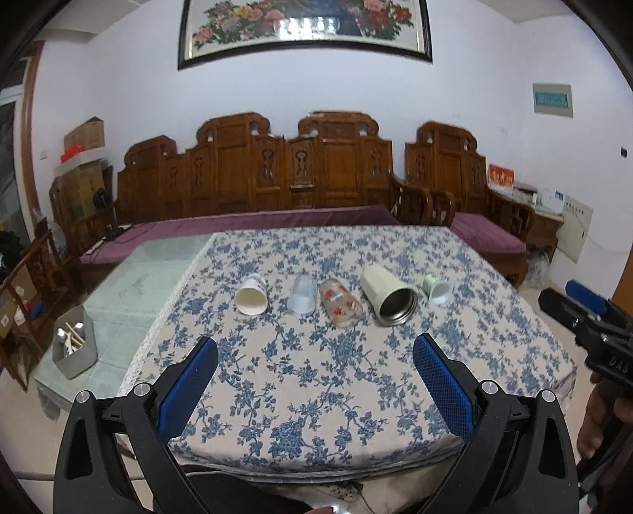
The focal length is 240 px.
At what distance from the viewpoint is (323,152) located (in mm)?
1434

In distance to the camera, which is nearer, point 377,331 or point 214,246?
point 377,331

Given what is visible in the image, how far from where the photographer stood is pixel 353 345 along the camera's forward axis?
0.435 meters

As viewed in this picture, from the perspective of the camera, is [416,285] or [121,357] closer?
[121,357]

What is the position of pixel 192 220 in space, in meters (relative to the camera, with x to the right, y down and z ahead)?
(-0.819, -0.320, 1.443)

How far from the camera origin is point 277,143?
1.409 m

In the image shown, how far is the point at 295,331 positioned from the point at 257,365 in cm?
10.9

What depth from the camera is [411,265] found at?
683 mm

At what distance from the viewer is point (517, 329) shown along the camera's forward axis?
0.419 m

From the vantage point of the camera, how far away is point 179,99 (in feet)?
4.026

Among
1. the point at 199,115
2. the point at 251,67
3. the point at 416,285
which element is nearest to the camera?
the point at 416,285

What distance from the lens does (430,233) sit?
0.897m

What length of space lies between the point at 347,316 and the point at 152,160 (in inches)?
71.62

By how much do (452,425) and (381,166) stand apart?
162.0 cm

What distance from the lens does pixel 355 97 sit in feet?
4.266

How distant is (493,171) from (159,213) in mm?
2595

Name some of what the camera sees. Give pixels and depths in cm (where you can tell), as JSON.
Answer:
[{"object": "clear plastic cup", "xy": [303, 295]}, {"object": "blue-flowered tablecloth", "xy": [316, 395], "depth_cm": 34.4}, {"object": "white paper cup", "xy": [252, 297], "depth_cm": 49.6}, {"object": "small green-topped cup", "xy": [437, 288], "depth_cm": 53.7}, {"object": "cream steel tumbler", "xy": [389, 295]}, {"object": "red-flowered glass", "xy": [340, 302]}]

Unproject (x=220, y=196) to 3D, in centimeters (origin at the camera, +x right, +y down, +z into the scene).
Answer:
(-64.5, -48.7, 149.7)
